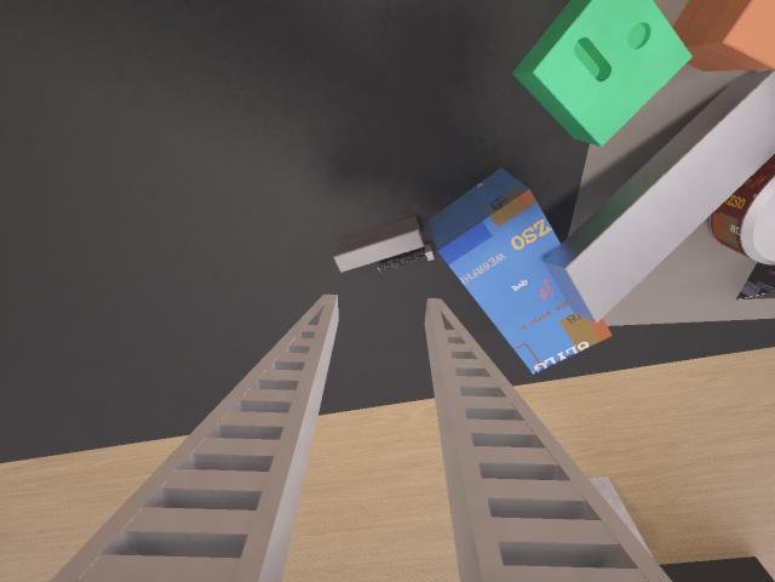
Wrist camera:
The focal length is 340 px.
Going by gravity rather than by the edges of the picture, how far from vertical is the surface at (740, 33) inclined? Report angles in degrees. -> 90 degrees
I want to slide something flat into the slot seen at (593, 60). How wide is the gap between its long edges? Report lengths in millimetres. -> 8 mm
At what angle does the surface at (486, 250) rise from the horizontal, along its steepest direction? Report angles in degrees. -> 0 degrees
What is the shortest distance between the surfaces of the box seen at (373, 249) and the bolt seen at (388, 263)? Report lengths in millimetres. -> 9 mm
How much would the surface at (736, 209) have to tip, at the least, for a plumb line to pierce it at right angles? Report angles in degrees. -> 90 degrees
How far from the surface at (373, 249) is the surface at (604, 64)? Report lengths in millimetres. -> 168 mm
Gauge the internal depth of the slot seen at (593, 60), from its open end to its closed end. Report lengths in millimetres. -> 12 mm
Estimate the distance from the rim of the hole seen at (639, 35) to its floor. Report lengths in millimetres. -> 4 mm
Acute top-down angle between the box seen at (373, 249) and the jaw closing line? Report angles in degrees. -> 21 degrees
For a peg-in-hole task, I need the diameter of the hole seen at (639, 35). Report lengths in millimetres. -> 11 mm
